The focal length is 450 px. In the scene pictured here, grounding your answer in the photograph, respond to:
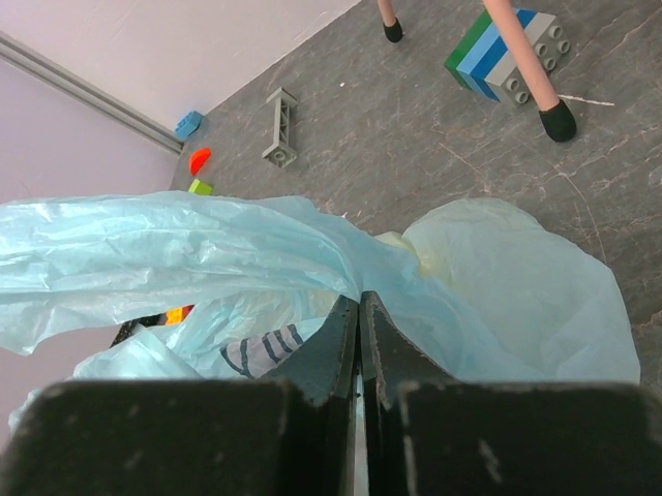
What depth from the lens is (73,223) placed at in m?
0.139

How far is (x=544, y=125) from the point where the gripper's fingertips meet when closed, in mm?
235

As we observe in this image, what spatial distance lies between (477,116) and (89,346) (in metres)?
0.746

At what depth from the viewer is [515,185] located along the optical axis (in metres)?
0.323

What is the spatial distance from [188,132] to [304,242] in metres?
0.841

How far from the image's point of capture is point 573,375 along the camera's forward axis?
214mm

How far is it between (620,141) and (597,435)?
31.3 centimetres

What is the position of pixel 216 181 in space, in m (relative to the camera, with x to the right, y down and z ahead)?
(-0.181, -0.107, 0.730)

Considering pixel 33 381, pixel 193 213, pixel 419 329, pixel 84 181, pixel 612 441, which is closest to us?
pixel 612 441

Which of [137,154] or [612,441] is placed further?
[137,154]

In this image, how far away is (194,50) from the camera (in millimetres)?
754

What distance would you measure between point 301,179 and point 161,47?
1.346ft

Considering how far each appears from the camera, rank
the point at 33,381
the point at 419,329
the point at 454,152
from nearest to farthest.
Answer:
the point at 419,329 < the point at 454,152 < the point at 33,381

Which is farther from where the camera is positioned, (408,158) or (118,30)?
(118,30)

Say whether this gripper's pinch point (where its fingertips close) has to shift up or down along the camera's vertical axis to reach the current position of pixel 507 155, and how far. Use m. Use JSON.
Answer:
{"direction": "up", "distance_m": 0.090}

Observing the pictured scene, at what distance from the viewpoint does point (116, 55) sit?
2.598 feet

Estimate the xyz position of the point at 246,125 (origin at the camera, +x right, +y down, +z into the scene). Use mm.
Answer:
(-134, -198, 731)

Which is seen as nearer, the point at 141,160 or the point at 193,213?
the point at 193,213

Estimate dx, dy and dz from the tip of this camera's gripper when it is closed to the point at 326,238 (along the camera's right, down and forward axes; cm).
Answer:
(-1.1, -2.1, 0.3)

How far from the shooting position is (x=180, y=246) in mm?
141

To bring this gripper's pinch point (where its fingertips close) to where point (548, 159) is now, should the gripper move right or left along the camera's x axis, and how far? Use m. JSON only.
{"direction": "right", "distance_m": 0.148}

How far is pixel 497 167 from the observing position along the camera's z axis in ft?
1.119

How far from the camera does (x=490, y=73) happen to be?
34.2 cm

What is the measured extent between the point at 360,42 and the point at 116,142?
570mm

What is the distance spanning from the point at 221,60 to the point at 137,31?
13.4 centimetres

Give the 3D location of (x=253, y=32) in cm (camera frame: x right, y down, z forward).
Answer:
(-11.8, -33.5, 70.2)

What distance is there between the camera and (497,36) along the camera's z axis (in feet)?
1.153
